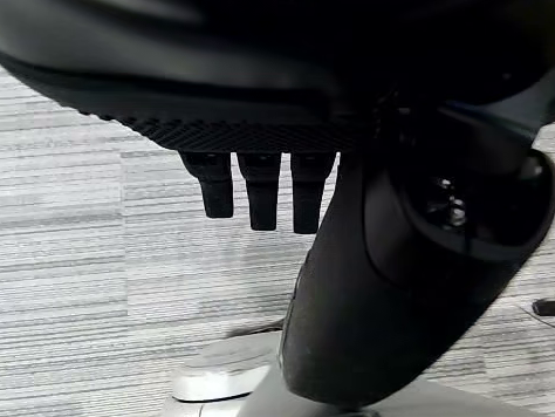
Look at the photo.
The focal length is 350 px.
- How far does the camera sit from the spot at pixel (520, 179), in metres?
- about 0.06m
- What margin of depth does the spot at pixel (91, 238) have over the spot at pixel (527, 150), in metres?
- about 0.51m
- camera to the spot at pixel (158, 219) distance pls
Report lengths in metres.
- about 0.58m
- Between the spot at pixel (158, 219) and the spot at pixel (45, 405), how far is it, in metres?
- about 0.32m
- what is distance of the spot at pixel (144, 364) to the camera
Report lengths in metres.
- about 0.55m
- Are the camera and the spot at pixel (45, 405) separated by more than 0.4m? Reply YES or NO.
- YES
